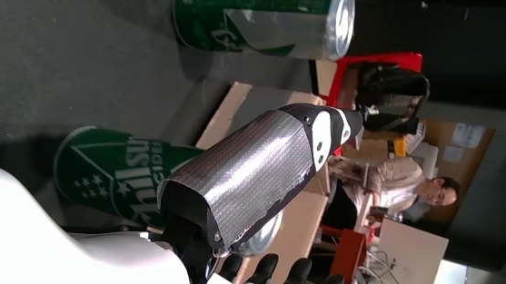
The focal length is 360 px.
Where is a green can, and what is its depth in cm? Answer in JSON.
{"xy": [109, 171], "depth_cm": 19.5}
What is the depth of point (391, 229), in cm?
192.2
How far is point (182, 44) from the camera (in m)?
0.294
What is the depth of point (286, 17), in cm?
24.0
